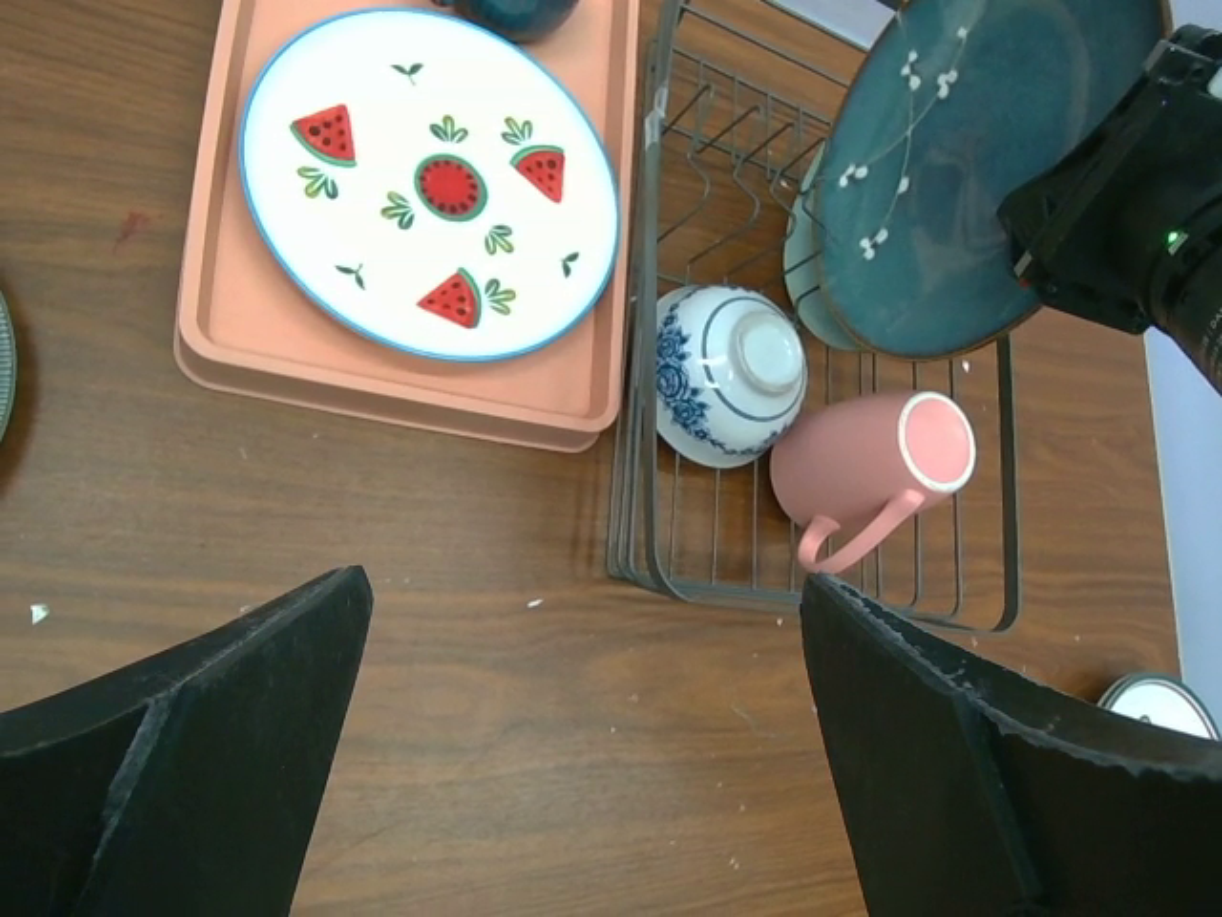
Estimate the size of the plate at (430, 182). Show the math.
Actual size ≈ 20.6 cm
Opposite edges: (251, 96), (610, 275)
Size in pixels = √((610 − 251)² + (275 − 96)²) = 401 px
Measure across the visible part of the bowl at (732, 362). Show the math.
Actual size ≈ 10.8 cm
Opposite edges: (732, 287), (732, 467)
Size in pixels = 467 − 287 = 180 px
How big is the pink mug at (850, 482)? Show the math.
Actual size ≈ 12.4 cm
Opposite edges: (781, 507), (974, 439)
Size in pixels = √((974 − 781)² + (507 − 439)²) = 205 px
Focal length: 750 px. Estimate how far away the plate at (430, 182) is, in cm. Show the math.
Depth = focal length × actual size ÷ size in pixels = 750 × 20.6 ÷ 401 = 38.5 cm
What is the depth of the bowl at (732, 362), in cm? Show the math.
Depth = focal length × actual size ÷ size in pixels = 750 × 10.8 ÷ 180 = 45.0 cm
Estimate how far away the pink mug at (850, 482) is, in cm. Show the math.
Depth = focal length × actual size ÷ size in pixels = 750 × 12.4 ÷ 205 = 45.4 cm
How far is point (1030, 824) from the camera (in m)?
0.068
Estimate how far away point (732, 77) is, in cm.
55.8
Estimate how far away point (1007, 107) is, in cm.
37.4
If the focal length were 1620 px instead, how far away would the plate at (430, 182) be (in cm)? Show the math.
Depth = focal length × actual size ÷ size in pixels = 1620 × 20.6 ÷ 401 = 83.2 cm
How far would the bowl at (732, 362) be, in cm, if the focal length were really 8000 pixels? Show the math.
Depth = focal length × actual size ÷ size in pixels = 8000 × 10.8 ÷ 180 = 480.0 cm
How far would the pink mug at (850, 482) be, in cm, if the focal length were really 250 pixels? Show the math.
Depth = focal length × actual size ÷ size in pixels = 250 × 12.4 ÷ 205 = 15.1 cm
